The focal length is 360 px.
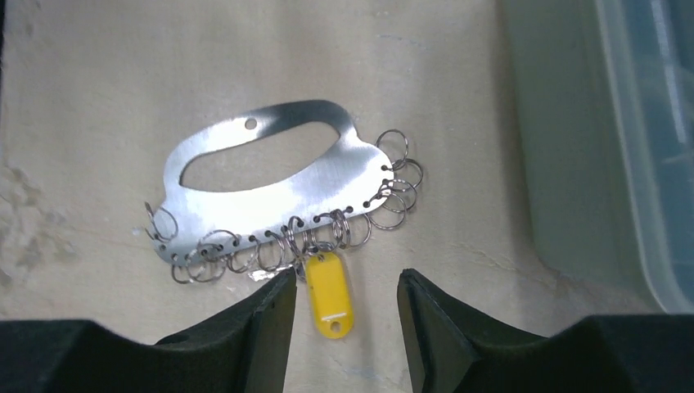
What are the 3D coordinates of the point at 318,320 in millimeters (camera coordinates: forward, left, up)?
(201, 20, -67)

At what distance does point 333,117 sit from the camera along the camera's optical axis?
0.222 meters

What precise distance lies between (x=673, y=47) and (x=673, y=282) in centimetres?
6.3

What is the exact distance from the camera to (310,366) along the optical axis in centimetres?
20.4

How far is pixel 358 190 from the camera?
0.705 ft

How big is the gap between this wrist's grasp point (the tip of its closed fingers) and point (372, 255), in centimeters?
6.3

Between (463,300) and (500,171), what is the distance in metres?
0.079

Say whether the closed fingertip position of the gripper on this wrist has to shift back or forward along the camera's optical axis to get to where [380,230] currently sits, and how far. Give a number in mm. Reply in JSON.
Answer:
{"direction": "forward", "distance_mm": 63}

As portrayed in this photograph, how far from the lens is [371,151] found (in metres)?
0.218

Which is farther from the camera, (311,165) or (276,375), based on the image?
(311,165)

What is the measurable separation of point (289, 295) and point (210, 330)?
43 mm

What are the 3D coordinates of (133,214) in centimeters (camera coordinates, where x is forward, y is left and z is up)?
(22.2, 13.8, -0.8)

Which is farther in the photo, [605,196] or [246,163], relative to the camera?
[246,163]

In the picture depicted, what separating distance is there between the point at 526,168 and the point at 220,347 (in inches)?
7.71

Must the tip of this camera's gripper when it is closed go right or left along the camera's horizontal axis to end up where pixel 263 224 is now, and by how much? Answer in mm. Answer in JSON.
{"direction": "left", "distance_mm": 53}

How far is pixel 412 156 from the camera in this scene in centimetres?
21.6

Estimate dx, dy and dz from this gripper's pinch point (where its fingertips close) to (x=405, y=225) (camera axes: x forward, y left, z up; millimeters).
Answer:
(63, -33, 12)

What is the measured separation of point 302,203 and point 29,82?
0.677 feet

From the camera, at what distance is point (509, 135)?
21.5cm

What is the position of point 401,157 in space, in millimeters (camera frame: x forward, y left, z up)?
(217, -29, 27)

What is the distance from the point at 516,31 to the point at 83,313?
1.009ft

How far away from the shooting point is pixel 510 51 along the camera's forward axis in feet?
0.722

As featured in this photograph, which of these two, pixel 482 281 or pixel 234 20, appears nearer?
pixel 482 281

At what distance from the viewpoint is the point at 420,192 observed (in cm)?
21.3

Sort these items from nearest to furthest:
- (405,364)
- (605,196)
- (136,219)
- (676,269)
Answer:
1. (676,269)
2. (605,196)
3. (405,364)
4. (136,219)

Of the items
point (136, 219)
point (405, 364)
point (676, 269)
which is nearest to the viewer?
point (676, 269)

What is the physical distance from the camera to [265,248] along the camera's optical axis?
0.703 ft
